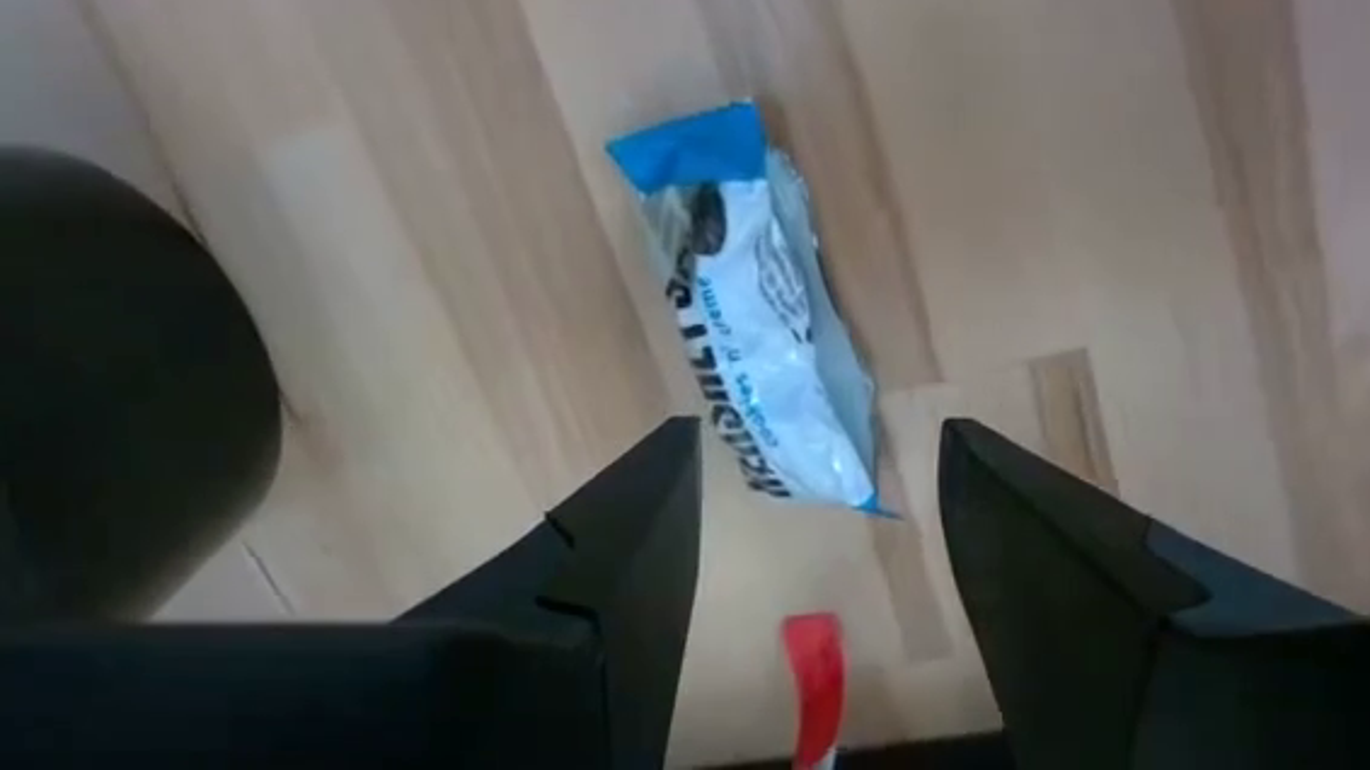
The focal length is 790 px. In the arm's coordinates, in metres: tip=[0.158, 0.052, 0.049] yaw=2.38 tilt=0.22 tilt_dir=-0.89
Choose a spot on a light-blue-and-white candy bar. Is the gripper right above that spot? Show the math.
Light-blue-and-white candy bar: pixel (758, 359)
Spot straight below the gripper: (879, 332)
Offset right in the picture ≈ -0.021 m
Offset up in the picture ≈ 0.000 m
Picture right, in the arm's axes = (cos(yaw), sin(yaw)) = (cos(2.38), sin(2.38)) = (-0.724, 0.690)
Picture up, in the arm's axes = (-sin(yaw), cos(yaw)) = (-0.690, -0.724)
Move = offset right · picture right + offset up · picture up = -0.021 · (-0.724, 0.690) + 0.000 · (-0.690, -0.724) = (0.015, -0.014) m
Target = tip + move = (0.158, 0.052) + (0.015, -0.014) = (0.173, 0.038) m
Distance to move = √(0.015² + (-0.014)²) = 0.021 m
Lined up (within 0.02 m)? 0.021 ≥ 0.02, so no
